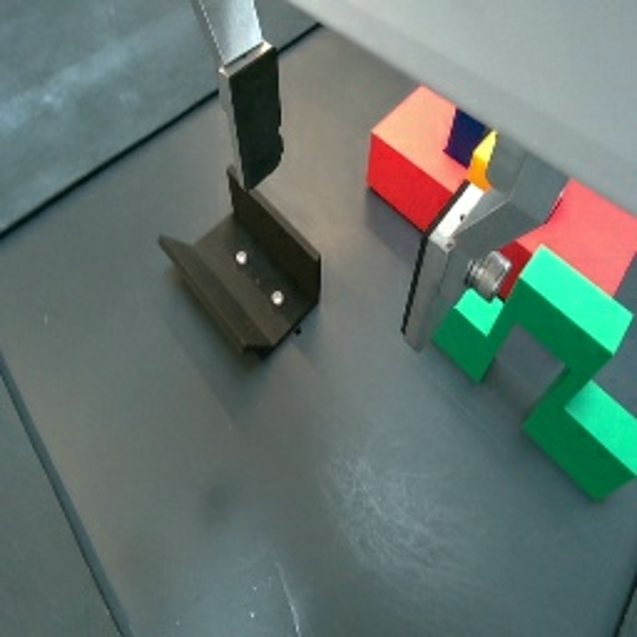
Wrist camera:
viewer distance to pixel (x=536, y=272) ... 24.5 cm
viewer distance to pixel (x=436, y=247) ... 10.8 cm
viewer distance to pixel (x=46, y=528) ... 25.8 cm
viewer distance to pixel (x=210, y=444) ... 30.1 cm
